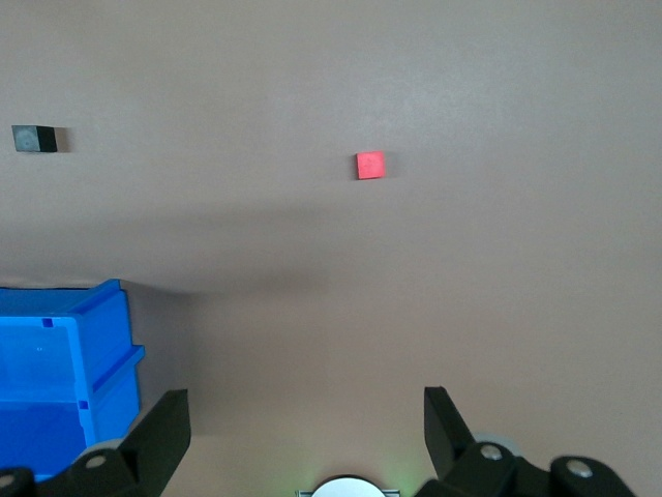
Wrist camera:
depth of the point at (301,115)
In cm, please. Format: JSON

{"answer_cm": 56.2}

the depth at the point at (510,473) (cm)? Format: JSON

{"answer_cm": 9.7}

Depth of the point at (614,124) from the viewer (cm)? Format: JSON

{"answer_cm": 54.6}

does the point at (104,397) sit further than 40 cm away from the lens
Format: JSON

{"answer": true}

